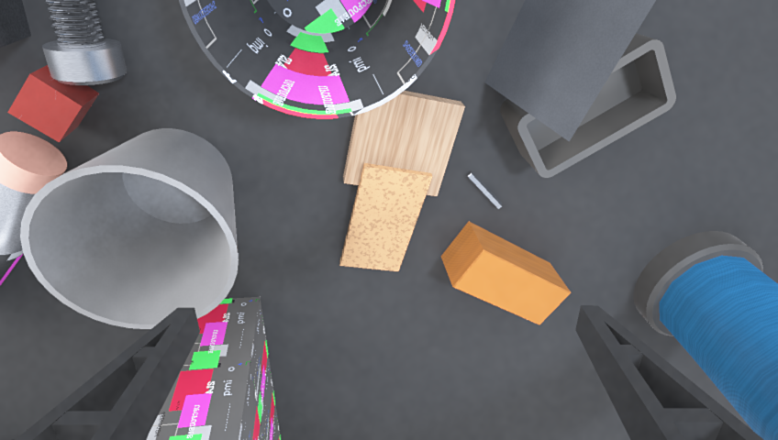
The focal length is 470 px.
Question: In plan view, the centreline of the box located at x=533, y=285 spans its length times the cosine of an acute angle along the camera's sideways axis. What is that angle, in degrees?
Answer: 32 degrees

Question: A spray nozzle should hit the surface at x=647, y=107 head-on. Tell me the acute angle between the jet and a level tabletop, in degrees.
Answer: 1 degree

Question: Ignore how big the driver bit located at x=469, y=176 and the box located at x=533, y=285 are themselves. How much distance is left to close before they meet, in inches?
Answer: 0.7 inches

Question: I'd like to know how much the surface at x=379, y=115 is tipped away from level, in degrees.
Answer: 0 degrees

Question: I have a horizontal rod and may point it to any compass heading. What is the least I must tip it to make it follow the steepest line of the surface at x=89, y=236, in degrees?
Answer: 80 degrees

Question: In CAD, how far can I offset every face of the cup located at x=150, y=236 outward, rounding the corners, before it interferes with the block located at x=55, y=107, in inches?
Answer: 0.8 inches

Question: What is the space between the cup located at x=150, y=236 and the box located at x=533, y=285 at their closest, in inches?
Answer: 5.3 inches

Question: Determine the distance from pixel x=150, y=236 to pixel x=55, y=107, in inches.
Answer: 3.1 inches

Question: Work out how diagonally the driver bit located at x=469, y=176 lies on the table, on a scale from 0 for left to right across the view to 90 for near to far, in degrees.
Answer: 48 degrees

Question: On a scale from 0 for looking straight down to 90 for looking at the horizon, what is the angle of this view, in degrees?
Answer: 32 degrees

